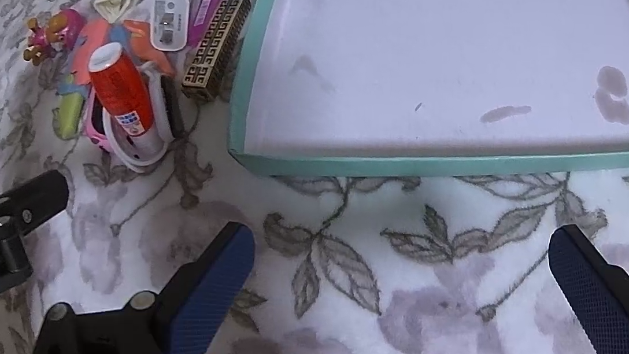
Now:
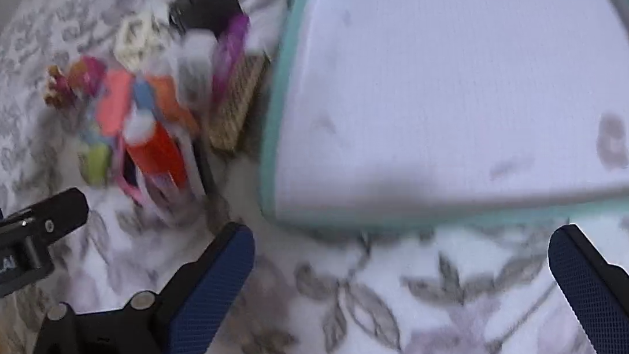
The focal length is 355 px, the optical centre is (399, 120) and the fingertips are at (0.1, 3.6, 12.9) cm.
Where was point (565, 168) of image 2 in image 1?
[562, 119]
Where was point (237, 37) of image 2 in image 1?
out of view
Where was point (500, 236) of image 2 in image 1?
[494, 186]
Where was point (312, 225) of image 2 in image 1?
[285, 170]
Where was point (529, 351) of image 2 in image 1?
[526, 319]
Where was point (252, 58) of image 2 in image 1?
[234, 3]
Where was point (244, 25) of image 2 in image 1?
out of view
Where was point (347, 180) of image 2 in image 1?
[325, 122]
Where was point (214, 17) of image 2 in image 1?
out of view
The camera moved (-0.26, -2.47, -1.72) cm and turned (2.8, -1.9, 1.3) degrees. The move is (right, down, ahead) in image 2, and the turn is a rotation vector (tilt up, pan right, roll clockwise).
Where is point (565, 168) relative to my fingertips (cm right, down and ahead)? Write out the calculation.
Match in image 1: (562, 119)
Lens distortion: too large to triangulate
Depth by eye ≈ 20.9 cm
Right of the camera ≈ 10.6 cm
Down from the camera ≈ 3.1 cm
From the fingertips = (right, down, depth) - fingertips = (10.6, 3.1, 20.9) - (0.1, 3.6, 12.9) = (10.5, -0.5, 8.0) cm
Between the fingers? no
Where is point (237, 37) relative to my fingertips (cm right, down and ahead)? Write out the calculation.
Match in image 1: out of view, so can't triangulate
Depth by eye ≈ 26.6 cm
Right of the camera ≈ -13.3 cm
Down from the camera ≈ -6.8 cm
From the fingertips = (right, down, depth) - fingertips = (-13.3, -6.8, 26.6) - (0.1, 3.6, 12.9) = (-13.4, -10.4, 13.7) cm
Between the fingers? no
